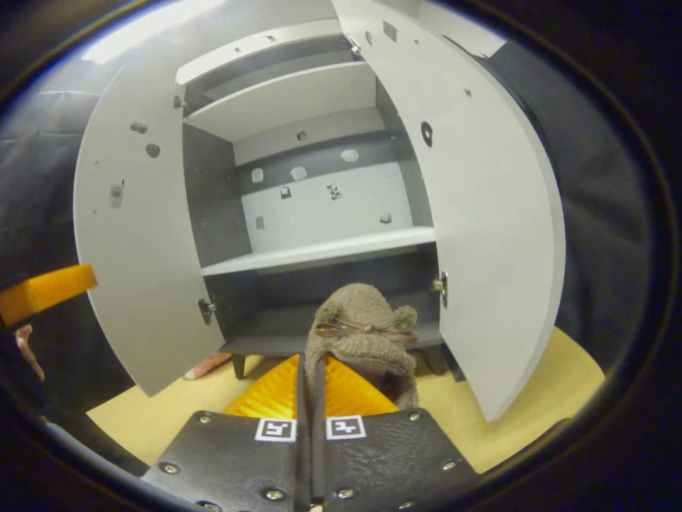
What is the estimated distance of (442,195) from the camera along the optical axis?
0.280 m

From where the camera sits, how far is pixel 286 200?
2.176 feet

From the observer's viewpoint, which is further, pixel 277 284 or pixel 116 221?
pixel 277 284

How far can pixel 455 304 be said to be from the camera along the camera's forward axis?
0.970 ft

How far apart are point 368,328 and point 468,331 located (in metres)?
0.182

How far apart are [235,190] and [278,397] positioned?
704mm

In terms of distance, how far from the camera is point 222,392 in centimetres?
38.6

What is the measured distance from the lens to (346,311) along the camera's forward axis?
16.7 cm

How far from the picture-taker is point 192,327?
355 mm

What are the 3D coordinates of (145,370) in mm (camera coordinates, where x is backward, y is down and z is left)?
(-209, 204, 293)

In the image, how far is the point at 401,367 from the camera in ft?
0.424

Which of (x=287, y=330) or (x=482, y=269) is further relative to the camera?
(x=287, y=330)

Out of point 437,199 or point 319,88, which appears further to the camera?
point 319,88

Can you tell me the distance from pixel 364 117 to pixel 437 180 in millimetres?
474

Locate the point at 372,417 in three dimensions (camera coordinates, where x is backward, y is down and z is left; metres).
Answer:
(-0.066, 0.068, -0.015)

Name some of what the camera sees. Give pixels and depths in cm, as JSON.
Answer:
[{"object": "floor", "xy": [178, 412], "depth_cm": 28.7}]

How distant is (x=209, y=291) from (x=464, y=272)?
48.2 cm

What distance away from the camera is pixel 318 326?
0.155 meters
